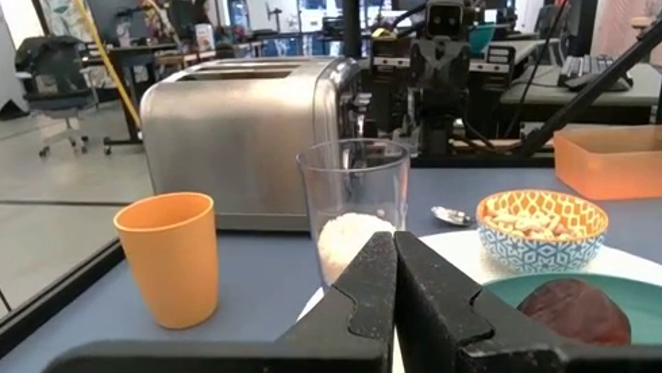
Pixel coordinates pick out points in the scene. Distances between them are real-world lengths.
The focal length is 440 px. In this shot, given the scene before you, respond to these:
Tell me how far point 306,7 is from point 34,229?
11.745ft

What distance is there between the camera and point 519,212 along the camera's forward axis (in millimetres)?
461

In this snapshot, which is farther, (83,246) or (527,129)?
(83,246)

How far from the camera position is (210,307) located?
0.406 meters

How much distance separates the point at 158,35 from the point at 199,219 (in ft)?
16.086

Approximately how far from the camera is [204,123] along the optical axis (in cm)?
51.3

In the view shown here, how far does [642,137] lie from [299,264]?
0.558 metres

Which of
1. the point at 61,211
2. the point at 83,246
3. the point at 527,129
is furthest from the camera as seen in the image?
the point at 61,211

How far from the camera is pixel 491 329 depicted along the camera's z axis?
6.0cm

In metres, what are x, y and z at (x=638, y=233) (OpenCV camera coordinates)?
(0.353, 0.054, 0.482)

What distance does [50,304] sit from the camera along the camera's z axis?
1.408ft

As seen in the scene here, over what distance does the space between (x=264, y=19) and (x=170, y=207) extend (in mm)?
5162

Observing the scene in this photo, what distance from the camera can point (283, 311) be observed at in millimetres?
409

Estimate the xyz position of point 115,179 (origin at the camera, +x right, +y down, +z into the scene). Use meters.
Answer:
(-1.826, -0.064, 3.799)

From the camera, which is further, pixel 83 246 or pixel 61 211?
pixel 61 211

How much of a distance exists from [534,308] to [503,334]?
25.7 cm

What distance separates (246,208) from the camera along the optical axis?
0.547m

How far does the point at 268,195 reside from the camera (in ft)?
1.753

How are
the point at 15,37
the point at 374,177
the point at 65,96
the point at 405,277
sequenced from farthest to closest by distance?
1. the point at 15,37
2. the point at 65,96
3. the point at 374,177
4. the point at 405,277

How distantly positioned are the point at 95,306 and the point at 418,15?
568mm

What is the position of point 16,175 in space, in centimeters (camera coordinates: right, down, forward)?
(-288.8, -10.7, 414.6)

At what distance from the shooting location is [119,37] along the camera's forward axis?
14.516ft

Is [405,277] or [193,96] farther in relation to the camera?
[193,96]
